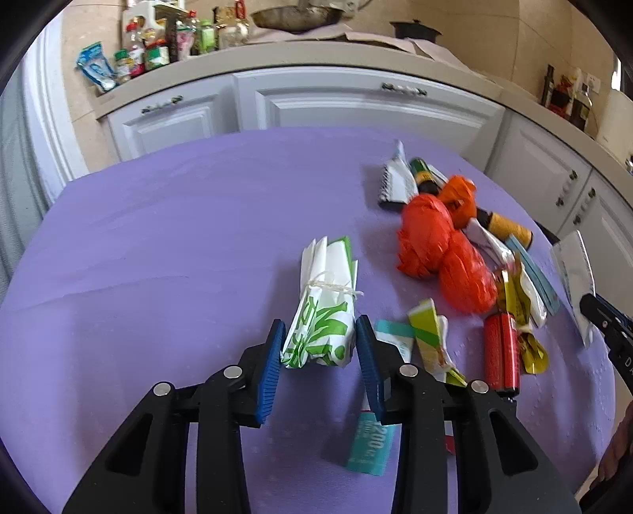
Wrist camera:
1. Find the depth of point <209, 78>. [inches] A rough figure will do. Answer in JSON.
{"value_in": 16}
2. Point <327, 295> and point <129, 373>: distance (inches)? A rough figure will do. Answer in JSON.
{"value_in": 5}
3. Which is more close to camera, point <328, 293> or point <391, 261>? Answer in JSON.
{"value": "point <328, 293>"}
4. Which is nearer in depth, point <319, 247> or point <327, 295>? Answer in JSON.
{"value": "point <327, 295>"}
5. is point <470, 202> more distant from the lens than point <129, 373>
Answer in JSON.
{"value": true}
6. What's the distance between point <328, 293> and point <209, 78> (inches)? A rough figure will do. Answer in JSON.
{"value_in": 23}
